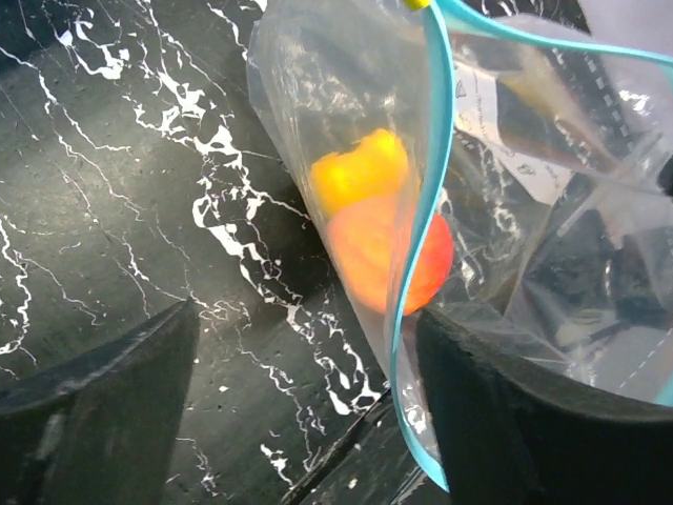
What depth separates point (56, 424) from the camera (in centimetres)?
6.6

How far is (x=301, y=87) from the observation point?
0.35 metres

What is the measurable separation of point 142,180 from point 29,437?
0.845ft

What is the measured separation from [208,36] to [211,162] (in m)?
0.09

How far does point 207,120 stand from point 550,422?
0.30 meters

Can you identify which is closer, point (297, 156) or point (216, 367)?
point (216, 367)

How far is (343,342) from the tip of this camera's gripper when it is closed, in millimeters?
222

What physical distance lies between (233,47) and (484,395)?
31.5 centimetres

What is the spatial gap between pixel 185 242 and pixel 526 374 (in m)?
0.26

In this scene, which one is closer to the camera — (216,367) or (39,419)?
(39,419)

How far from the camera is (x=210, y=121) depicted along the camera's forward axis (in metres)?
0.32

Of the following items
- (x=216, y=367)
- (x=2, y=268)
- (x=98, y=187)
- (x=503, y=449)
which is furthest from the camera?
(x=216, y=367)

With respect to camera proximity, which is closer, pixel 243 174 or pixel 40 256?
pixel 40 256

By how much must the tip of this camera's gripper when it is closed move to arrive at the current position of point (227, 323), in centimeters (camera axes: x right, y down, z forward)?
(-6.6, 3.0, 16.7)

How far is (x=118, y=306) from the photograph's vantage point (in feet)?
0.92

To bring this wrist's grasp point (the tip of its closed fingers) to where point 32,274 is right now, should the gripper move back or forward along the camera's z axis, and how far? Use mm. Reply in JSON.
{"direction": "forward", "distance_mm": 107}

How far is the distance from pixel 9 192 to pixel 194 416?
18.0 centimetres

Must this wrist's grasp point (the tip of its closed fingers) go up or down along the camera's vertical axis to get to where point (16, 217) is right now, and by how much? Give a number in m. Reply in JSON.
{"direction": "up", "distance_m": 0.041}

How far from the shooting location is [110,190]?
0.28 meters

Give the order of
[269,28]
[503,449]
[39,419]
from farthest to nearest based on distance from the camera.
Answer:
[269,28], [503,449], [39,419]

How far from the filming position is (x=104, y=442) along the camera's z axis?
81 mm

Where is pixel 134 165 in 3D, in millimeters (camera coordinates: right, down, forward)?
(-132, -57, 289)

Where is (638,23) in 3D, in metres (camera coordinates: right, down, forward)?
(0.362, -0.275, 0.563)

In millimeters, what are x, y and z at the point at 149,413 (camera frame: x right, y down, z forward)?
(-44, 38, 104)

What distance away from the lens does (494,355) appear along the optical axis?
10.0cm

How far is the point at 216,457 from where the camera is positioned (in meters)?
0.31

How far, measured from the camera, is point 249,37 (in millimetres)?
336
